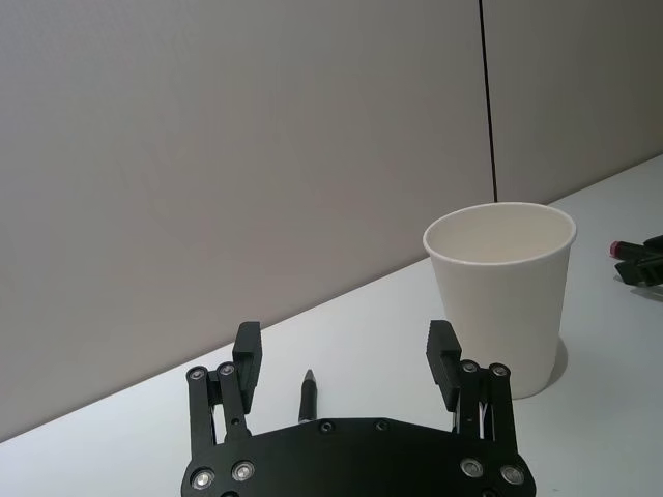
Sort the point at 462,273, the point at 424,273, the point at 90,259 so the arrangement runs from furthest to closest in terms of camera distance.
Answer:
1. the point at 424,273
2. the point at 90,259
3. the point at 462,273

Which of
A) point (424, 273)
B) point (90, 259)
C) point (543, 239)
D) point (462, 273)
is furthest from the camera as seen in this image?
point (424, 273)

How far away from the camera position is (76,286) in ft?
1.13

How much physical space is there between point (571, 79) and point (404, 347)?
0.39 meters

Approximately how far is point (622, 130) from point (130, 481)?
67.0 cm

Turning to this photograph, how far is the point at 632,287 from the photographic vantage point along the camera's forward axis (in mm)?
339

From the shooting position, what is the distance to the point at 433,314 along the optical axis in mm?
373

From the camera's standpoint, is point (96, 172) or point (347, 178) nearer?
point (96, 172)

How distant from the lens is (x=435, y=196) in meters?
0.46

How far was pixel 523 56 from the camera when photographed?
1.451ft

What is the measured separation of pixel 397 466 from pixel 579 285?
1.061ft

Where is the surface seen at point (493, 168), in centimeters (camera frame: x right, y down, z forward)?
(19.3, -9.7, 48.1)

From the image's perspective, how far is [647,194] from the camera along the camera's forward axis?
0.47 metres

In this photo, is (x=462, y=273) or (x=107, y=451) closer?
(x=462, y=273)

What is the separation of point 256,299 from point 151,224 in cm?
12.5

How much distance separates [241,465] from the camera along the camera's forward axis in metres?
0.11

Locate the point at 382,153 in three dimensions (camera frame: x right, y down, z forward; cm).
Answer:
(5.3, -9.8, 41.5)

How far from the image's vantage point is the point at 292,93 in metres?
0.36

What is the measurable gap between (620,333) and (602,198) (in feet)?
0.84

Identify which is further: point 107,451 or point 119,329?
point 119,329

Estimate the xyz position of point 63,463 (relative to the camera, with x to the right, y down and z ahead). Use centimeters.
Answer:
(-21.0, 16.8, 31.8)

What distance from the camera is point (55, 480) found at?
11.95 inches

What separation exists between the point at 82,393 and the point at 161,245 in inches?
6.31
